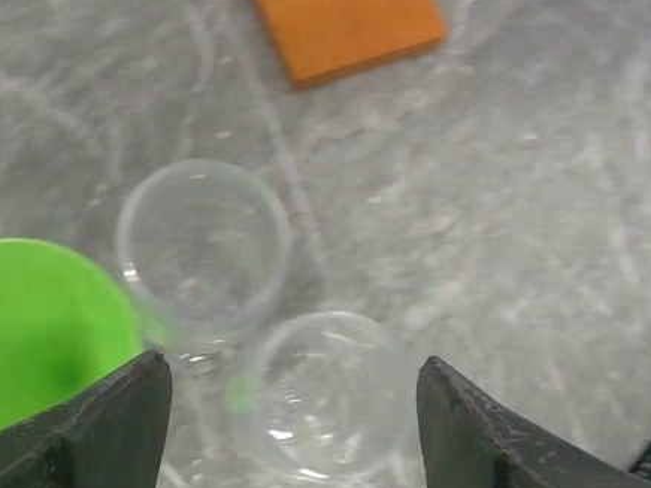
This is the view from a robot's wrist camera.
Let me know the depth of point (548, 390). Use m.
About 0.430 m from the camera.

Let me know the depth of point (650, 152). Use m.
About 0.503 m from the camera.

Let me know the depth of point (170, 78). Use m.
About 0.429 m from the camera.

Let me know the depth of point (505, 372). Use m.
About 0.427 m from the camera.

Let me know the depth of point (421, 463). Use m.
About 0.397 m from the camera.

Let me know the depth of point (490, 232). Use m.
About 0.452 m from the camera.

